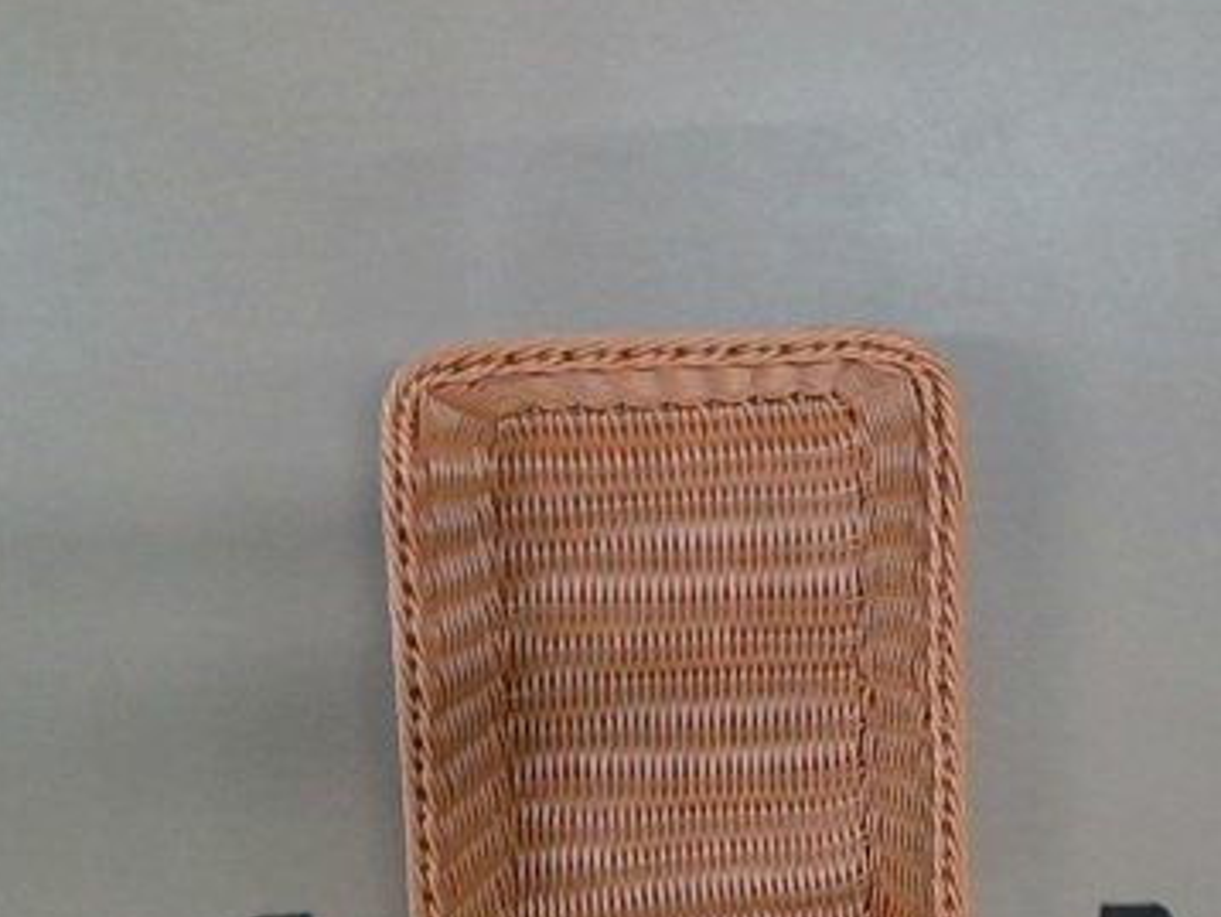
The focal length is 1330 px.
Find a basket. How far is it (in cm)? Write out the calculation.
Pixel: (673, 550)
Edges: (404, 726), (959, 703)
Apparent size = √((959 - 404)² + (726 - 703)²) = 555 px
Actual size ≈ 24.0 cm
Depth = focal length · actual size / apparent size = 1330 · 24.0 / 555 = 57.5 cm
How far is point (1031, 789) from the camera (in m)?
0.638
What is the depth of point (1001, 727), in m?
0.633
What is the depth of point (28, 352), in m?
0.598
